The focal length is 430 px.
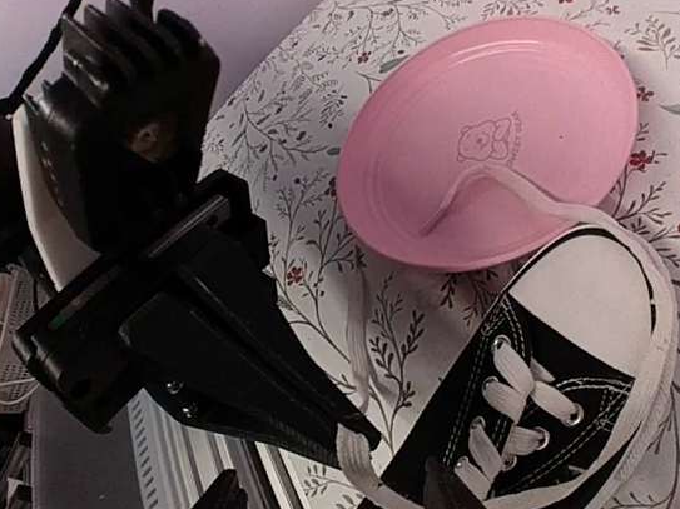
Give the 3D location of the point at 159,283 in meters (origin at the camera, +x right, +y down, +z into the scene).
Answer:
(-0.054, 0.008, 0.121)

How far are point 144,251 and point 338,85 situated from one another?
0.329 m

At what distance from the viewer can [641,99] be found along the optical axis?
19.6 centimetres

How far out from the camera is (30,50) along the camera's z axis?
473 millimetres

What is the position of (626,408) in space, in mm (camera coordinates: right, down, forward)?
(98, 51, 117)

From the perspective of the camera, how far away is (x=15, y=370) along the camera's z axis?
1.981ft

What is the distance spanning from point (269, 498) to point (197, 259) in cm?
19.0

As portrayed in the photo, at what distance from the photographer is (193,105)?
3.16 inches

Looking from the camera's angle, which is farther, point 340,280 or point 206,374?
point 340,280

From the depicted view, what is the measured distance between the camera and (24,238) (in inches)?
5.62

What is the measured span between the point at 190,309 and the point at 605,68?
9.74 inches

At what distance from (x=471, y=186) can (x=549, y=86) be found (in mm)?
87

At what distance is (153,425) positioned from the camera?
13.51 inches

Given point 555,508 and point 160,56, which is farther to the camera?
point 555,508

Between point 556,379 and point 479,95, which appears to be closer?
point 556,379

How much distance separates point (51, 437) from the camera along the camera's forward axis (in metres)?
0.507

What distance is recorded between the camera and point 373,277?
0.267 m
